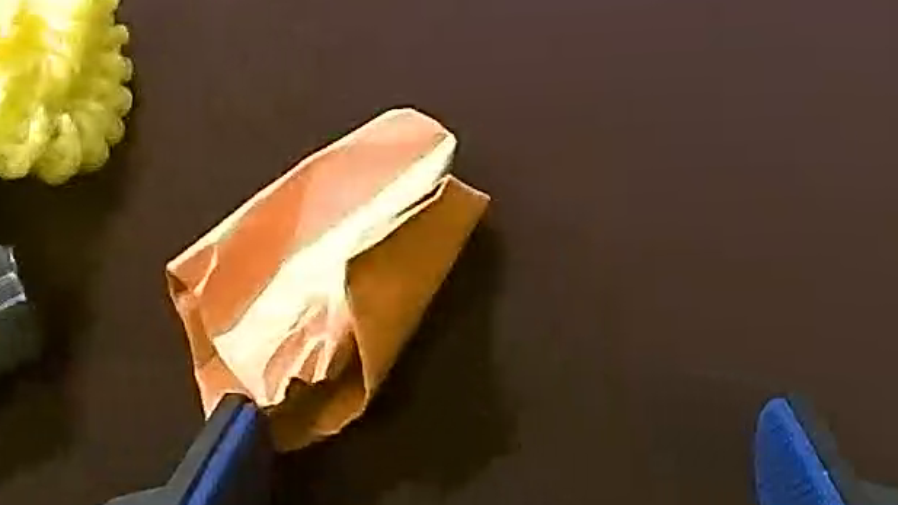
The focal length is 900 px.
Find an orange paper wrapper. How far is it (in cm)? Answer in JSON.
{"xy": [299, 300], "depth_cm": 12.0}
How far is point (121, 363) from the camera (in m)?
0.135
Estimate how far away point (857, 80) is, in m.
0.168
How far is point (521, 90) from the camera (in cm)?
16.9
